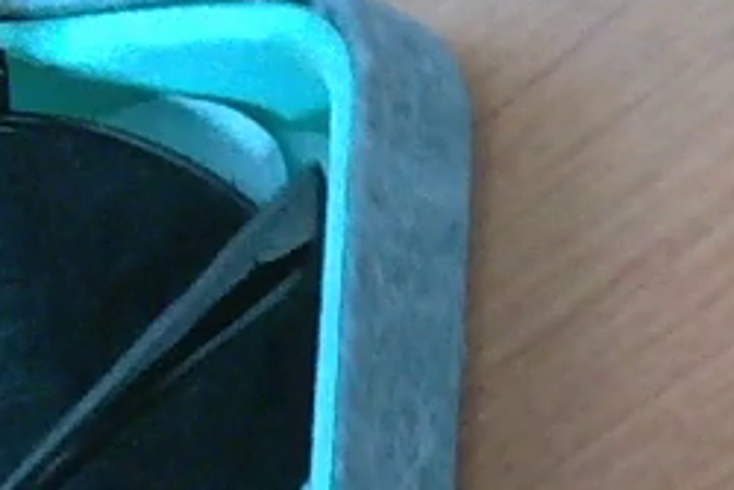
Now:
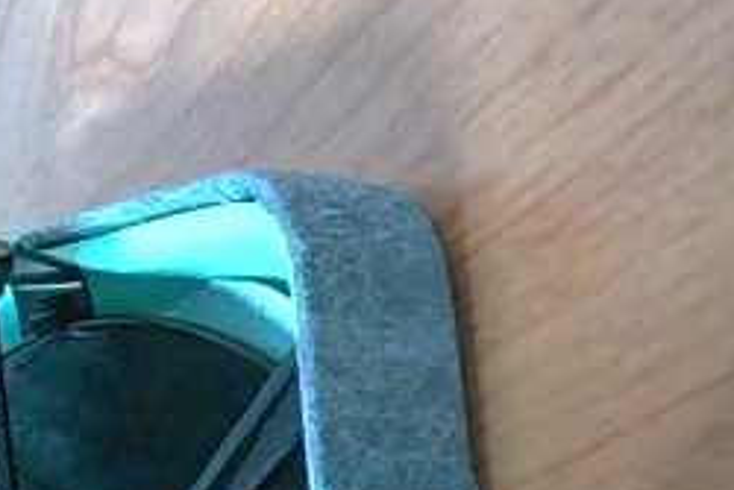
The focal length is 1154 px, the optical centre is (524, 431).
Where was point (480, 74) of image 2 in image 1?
out of view
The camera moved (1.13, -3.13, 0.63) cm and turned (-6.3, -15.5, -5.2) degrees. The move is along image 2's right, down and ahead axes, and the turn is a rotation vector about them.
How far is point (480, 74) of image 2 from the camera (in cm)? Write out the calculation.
Same point in image 1: out of view, so can't triangulate
Depth by eye ≈ 9.2 cm
